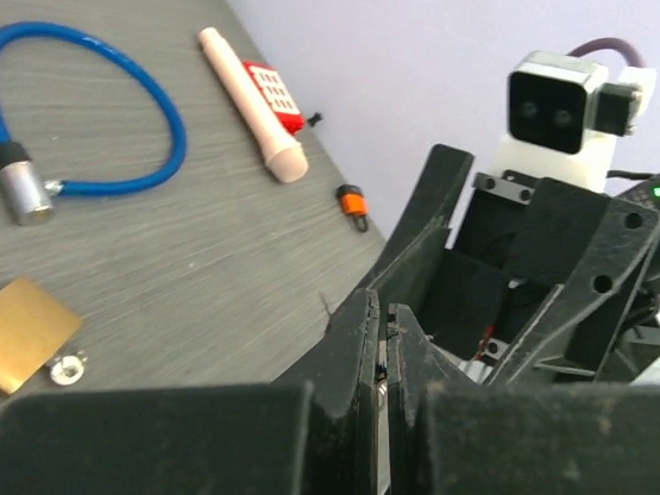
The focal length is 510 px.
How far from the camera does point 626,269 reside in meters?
0.19

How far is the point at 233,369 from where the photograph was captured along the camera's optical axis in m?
0.47

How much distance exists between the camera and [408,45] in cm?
76.3

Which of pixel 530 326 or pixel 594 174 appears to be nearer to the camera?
pixel 530 326

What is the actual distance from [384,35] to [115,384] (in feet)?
2.04

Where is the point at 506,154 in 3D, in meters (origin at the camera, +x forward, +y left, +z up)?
(0.264, -0.094, 0.050)

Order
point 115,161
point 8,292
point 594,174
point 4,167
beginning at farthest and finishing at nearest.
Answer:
point 115,161
point 4,167
point 8,292
point 594,174

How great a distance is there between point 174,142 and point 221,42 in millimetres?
208

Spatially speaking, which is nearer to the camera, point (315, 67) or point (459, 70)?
point (459, 70)

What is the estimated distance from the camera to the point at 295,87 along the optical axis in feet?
2.85

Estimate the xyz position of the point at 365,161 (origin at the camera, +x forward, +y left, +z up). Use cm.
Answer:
(83.8, -6.1, 14.0)

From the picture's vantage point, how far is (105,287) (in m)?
0.42

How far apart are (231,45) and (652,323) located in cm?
67.5

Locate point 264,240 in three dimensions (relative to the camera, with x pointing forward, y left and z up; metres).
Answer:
(0.591, 0.071, 0.007)

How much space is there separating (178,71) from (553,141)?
52.3 cm

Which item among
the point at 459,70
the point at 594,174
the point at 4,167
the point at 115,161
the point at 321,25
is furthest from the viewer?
the point at 321,25

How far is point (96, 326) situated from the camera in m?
0.40

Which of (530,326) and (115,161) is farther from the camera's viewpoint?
(115,161)

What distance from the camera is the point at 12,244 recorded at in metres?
0.39

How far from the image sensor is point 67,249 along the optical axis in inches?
16.39

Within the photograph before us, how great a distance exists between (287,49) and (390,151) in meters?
0.24

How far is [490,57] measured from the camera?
71.2cm

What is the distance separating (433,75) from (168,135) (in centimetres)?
39.9
